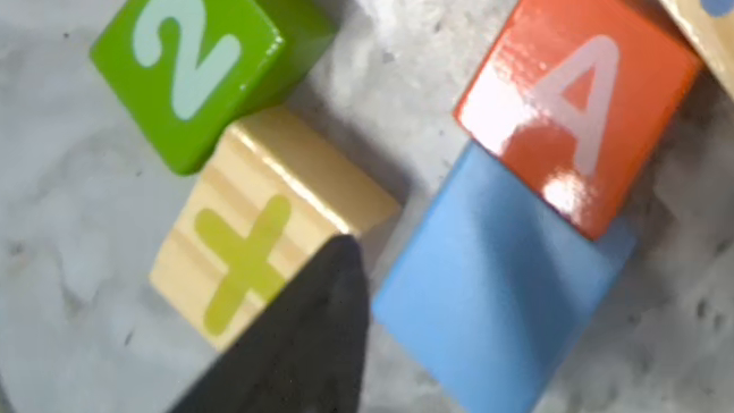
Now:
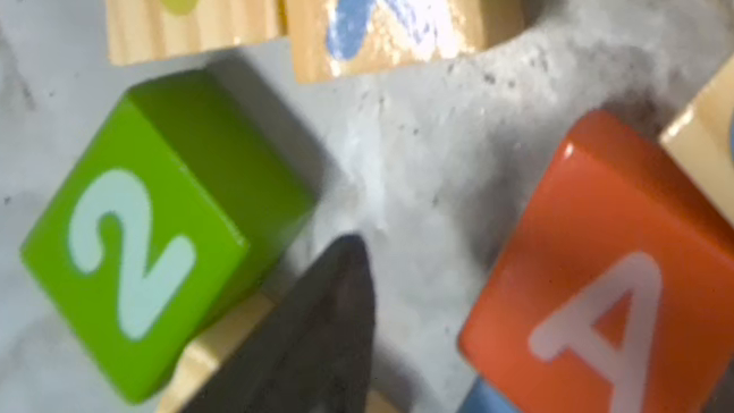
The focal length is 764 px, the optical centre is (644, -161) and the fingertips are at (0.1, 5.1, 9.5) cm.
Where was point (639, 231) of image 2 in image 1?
[604, 24]
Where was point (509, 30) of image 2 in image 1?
out of view
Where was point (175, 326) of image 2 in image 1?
[218, 110]
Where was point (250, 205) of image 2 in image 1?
[286, 16]
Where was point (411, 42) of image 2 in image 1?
out of view
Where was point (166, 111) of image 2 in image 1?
out of view
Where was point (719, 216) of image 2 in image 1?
[677, 27]
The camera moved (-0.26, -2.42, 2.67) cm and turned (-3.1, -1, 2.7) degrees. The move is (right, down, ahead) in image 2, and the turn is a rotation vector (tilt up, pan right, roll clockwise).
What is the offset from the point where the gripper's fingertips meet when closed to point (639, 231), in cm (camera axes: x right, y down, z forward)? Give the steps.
Match in image 1: (604, 24)
Lens distortion: small
Corrected for the turn = (604, 24) rotated by (3.1, 1, -2.7) degrees = (625, -18)
Parallax in y = -18 - 231 = -249 px
Pixels from centre = -18 - (-161) = 143 px
Depth = (focal length × move down - pixels from centre × move ahead) / parallax = (764 × (-2.42) - 143 × 2.67) / (-249) = (-1848.88 - 381.81) / (-249) = -2230.69 / (-249) = 9.0 cm
Right of the camera ≈ -0.1 cm
Down from the camera ≈ 4.3 cm
Offset = (right, down, depth) - fingertips = (-0.1, 4.3, 9.0) - (0.1, 5.1, 9.5) = (-0.2, -0.8, -0.5) cm
Would the fingertips close on that exact spot? yes
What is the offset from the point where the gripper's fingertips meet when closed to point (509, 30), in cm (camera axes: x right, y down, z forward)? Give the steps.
Match in image 1: out of view, so can't triangulate
Depth ≈ 10.6 cm
Right of the camera ≈ -1.9 cm
Down from the camera ≈ 2.5 cm
Offset = (right, down, depth) - fingertips = (-1.9, 2.5, 10.6) - (0.1, 5.1, 9.5) = (-2.0, -2.6, 1.1) cm
Would the fingertips close on that exact spot? no
